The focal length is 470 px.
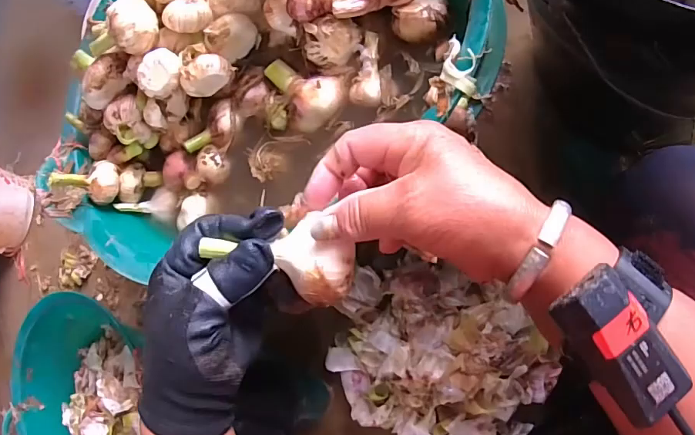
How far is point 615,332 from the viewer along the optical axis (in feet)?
0.505

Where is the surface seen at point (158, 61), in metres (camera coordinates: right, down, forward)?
(-0.203, -0.170, 0.459)

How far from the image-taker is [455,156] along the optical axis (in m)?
0.224

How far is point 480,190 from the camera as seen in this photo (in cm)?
21.3

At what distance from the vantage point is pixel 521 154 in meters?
0.676

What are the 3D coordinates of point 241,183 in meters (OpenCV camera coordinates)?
(-0.116, -0.038, 0.509)

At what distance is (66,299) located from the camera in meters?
0.882

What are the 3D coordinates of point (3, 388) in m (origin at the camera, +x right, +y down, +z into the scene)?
(-1.190, 0.510, 1.209)

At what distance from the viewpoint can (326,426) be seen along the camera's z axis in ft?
2.422

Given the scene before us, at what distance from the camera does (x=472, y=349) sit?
0.588 meters

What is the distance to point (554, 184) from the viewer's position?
0.633 metres

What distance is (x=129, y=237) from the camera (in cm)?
50.3
